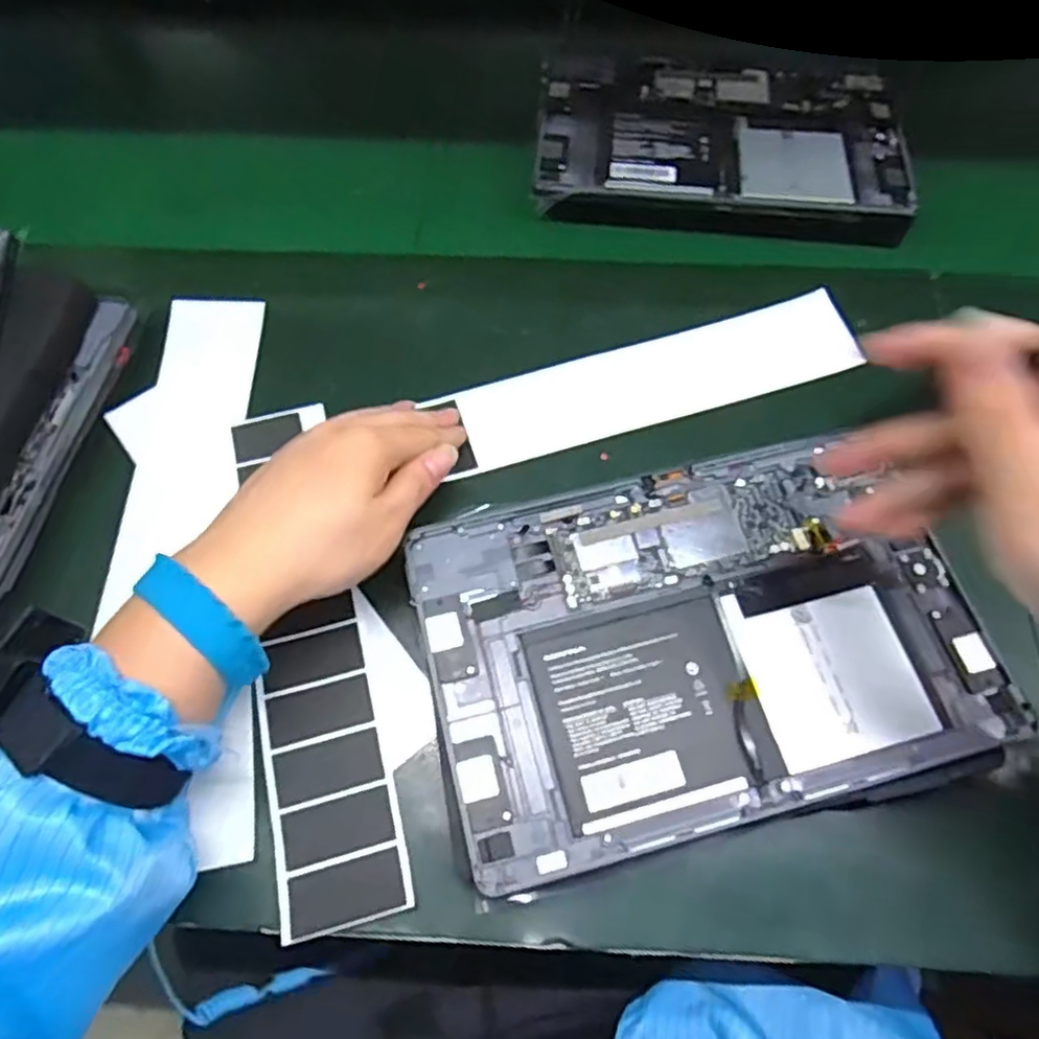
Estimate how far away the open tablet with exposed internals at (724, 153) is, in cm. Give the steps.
Edges: (538, 135), (910, 163)
Physical span ≈ 26.2 cm
Apparent span = √((910 − 538)² + (163 − 135)²) = 373 px
Focal length ≈ 710 px
Depth = focal length × physical span / apparent span = 710 × 26.2 / 373 = 49.9 cm
